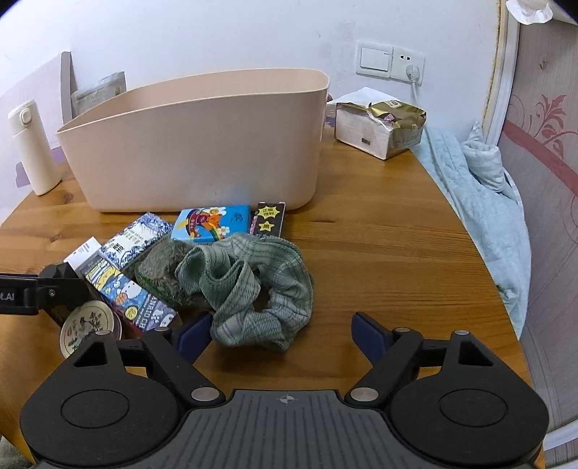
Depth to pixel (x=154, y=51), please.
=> 0.473 m
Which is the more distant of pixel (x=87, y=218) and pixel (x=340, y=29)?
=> pixel (x=340, y=29)
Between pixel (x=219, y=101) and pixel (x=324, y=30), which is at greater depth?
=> pixel (x=324, y=30)
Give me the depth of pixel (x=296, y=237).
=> 0.238 m
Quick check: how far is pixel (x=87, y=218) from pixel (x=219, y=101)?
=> 0.236 m
